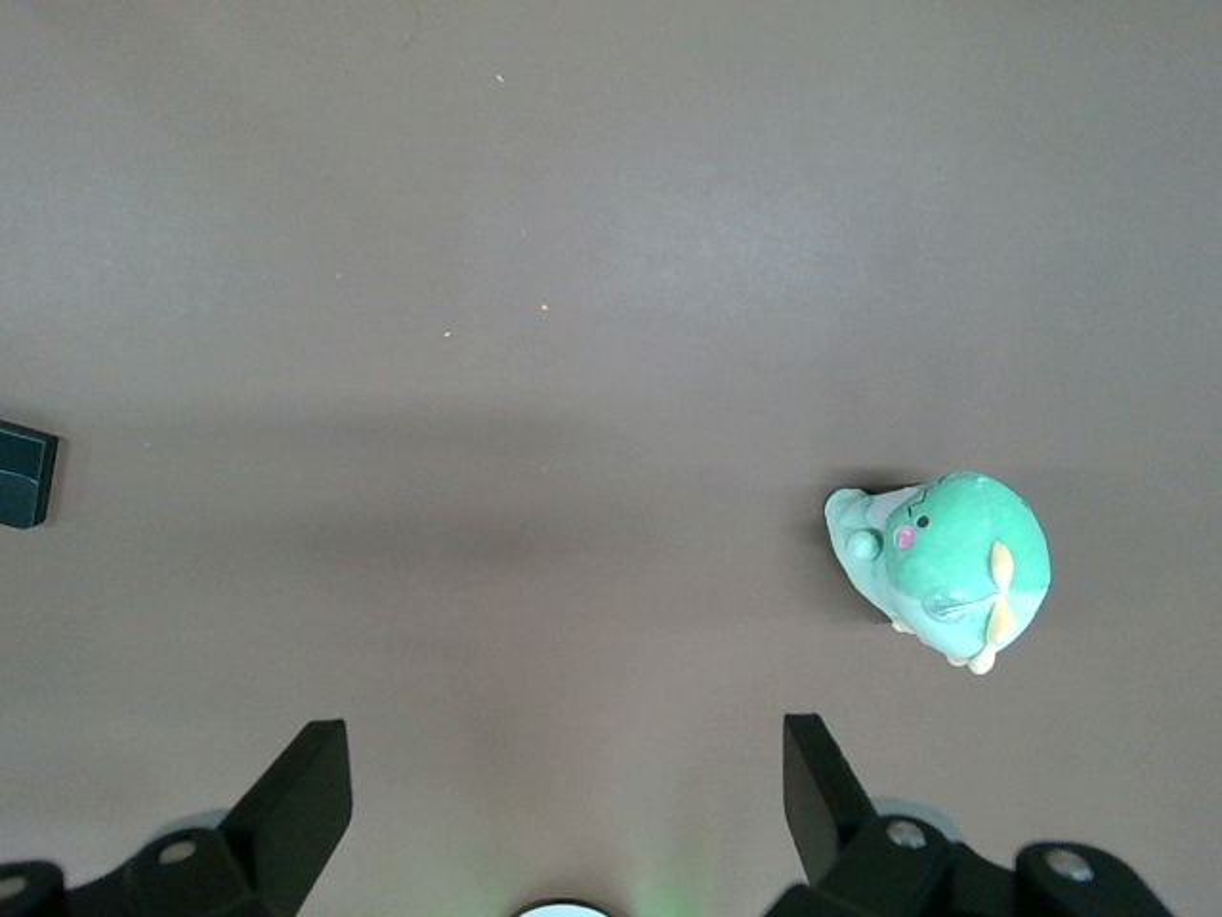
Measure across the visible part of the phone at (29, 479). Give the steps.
Actual size ≈ 8.6 cm
Edges: (29, 428), (29, 528)
Size in pixels = 528 − 428 = 100 px
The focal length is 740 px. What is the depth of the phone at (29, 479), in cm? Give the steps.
Depth = focal length × actual size ÷ size in pixels = 740 × 8.6 ÷ 100 = 63.6 cm
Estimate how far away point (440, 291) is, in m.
0.601
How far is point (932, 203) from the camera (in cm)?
58.7
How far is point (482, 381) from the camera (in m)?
0.616
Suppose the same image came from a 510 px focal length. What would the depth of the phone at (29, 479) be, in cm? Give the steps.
Depth = focal length × actual size ÷ size in pixels = 510 × 8.6 ÷ 100 = 43.9 cm
